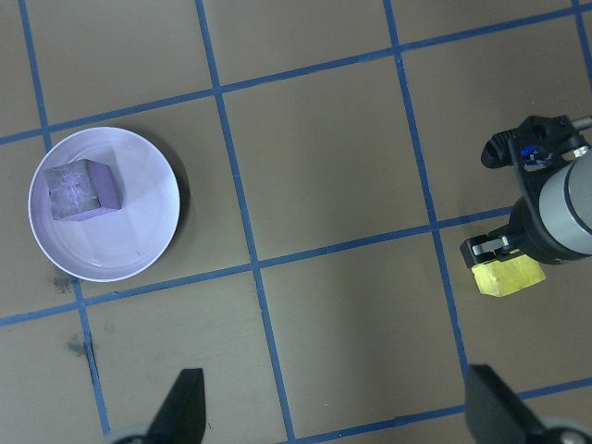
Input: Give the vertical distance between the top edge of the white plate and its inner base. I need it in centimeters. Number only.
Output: 2.2
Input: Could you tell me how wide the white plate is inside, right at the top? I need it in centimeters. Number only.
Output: 18.4
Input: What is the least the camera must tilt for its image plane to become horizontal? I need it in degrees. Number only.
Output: 3
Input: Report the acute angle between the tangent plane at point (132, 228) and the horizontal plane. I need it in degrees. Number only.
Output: 1
